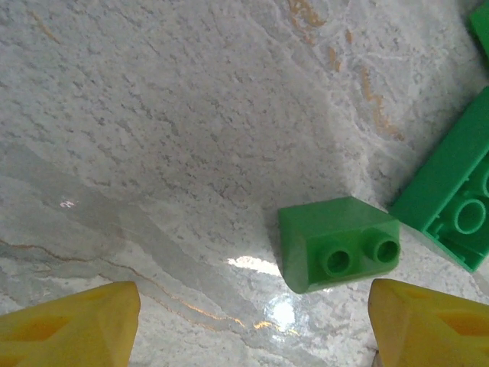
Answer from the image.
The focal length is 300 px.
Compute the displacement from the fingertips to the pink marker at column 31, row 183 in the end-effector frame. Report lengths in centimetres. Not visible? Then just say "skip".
skip
Suppose you drive the end effector forward by 1 centimeter. Would you still come up short of the longer green brick at column 451, row 192? (yes/no)
Not visible? Then just say "skip".
Yes.
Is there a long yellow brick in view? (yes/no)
No.
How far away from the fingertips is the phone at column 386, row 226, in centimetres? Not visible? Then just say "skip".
skip
Locate a small green brick with one point. Not visible? Then just say "skip".
column 336, row 245
